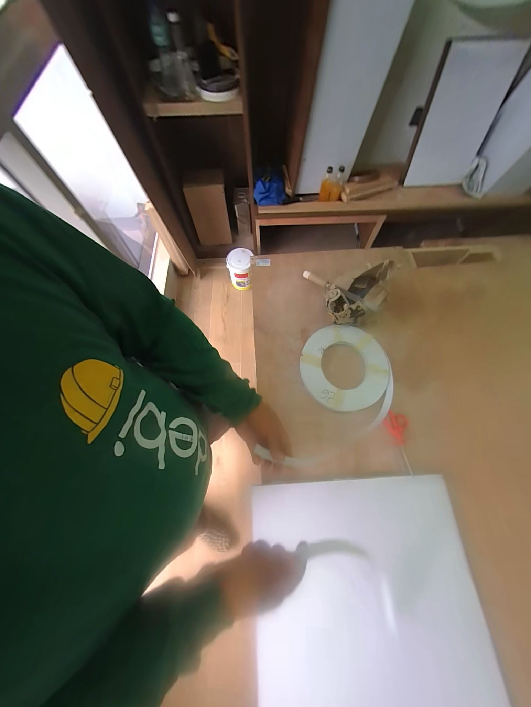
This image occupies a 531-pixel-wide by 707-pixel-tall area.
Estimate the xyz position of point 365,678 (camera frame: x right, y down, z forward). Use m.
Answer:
(0.202, 0.660, 0.468)

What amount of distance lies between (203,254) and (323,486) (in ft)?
5.07

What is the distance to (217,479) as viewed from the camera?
1.14 meters

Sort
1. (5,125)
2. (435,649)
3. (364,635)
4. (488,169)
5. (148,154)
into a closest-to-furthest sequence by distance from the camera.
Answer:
(435,649), (364,635), (5,125), (148,154), (488,169)

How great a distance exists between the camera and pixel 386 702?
439 millimetres

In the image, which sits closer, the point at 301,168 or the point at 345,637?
the point at 345,637

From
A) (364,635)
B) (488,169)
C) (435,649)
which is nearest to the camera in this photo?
(435,649)

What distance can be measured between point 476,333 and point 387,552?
782mm

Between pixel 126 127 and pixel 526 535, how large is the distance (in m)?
1.80

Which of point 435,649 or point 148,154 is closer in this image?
point 435,649

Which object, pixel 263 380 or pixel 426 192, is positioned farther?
pixel 426 192

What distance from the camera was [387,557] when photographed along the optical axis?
1.922 feet

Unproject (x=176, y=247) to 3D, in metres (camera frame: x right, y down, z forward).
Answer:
(-0.518, -0.623, 1.351)

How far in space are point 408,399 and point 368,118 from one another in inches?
47.71

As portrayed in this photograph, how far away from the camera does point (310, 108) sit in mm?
887

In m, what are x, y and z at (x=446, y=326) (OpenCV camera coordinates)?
(0.641, -0.097, 0.816)

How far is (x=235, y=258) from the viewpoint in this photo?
1.41m

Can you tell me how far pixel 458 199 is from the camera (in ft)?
4.06

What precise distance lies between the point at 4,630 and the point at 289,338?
71.5 cm

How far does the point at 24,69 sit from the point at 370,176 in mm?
1360

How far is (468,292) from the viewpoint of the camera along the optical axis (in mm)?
864

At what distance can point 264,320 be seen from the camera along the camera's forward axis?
814 millimetres

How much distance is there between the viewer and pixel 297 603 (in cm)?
57.7
